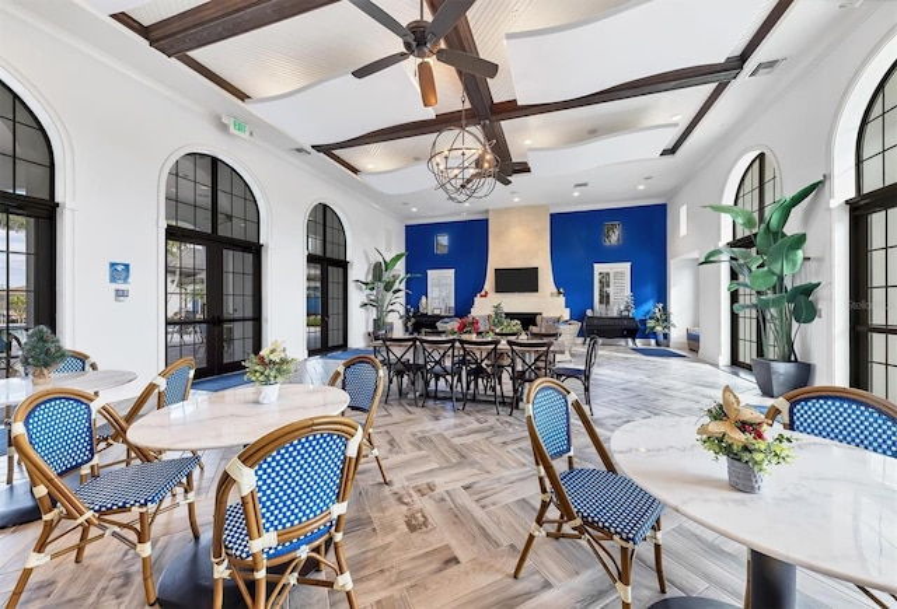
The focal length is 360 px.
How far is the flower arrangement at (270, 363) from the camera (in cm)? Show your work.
Edges: (244, 363), (297, 363)
True size: about 31.5 cm
Size in pixels = 297 - 244 = 53 px
Depth = focal length * true size / size in pixels = 360 * 31.5 / 53 = 214.0 cm
